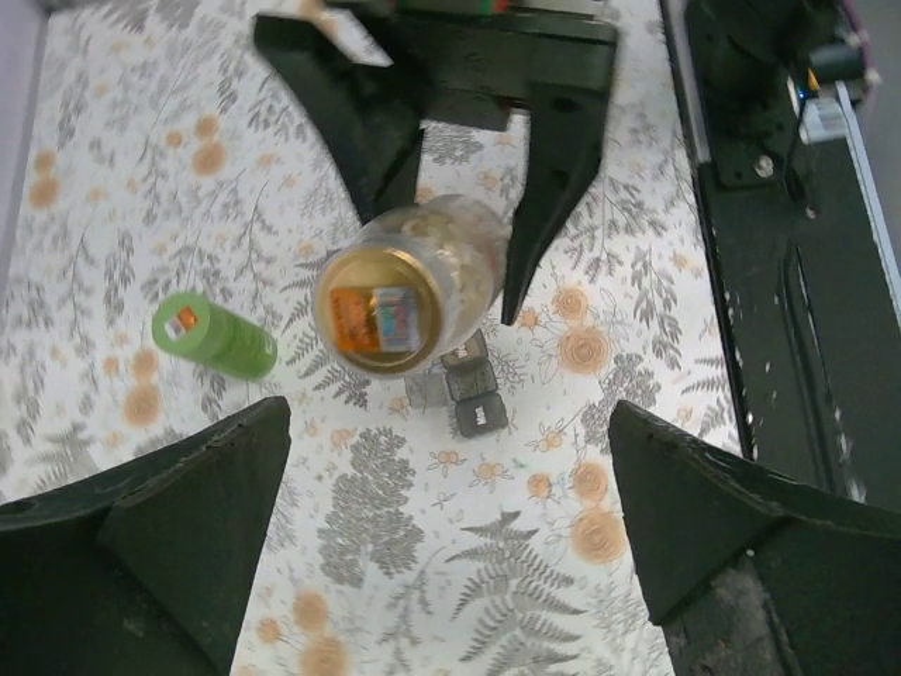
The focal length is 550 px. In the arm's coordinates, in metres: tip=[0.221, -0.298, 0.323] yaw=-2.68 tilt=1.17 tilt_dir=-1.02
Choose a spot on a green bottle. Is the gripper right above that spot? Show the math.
Green bottle: pixel (194, 330)
Where the gripper would land: (524, 477)
Gap right in the image ≈ -0.233 m
Gap up in the image ≈ 0.099 m
Image right, in the arm's axes = (cos(yaw), sin(yaw)) = (cos(-2.68), sin(-2.68)) = (-0.895, -0.445)
Image up, in the arm's axes = (-sin(yaw), cos(yaw)) = (0.445, -0.895)
Move = gap right × image right + gap up × image up = -0.233 × (-0.895, -0.445) + 0.099 × (0.445, -0.895) = (0.253, 0.015) m
New position = tip + move = (0.221, -0.298) + (0.253, 0.015) = (0.474, -0.283) m
Distance to move = √(0.253² + 0.015²) = 0.253 m
Lined up (within 0.02 m)? 0.253 ≥ 0.02, so no
